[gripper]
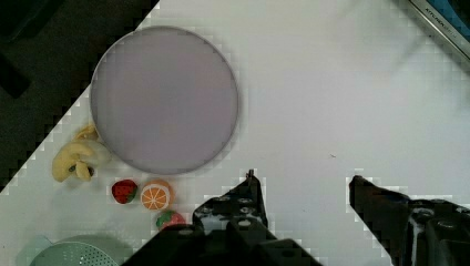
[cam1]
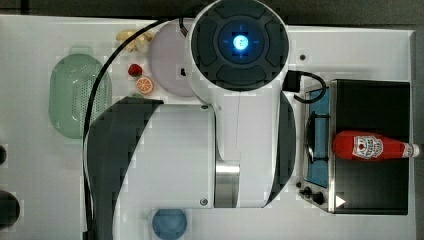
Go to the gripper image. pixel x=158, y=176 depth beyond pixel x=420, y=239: 41 centimeters
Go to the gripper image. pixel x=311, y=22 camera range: 54 centimeters
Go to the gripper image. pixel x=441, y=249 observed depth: 10 centimeters
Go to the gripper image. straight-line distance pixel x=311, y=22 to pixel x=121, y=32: 93 centimeters
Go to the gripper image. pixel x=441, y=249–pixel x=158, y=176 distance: 46 centimeters
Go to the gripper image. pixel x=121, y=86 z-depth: 51 centimeters
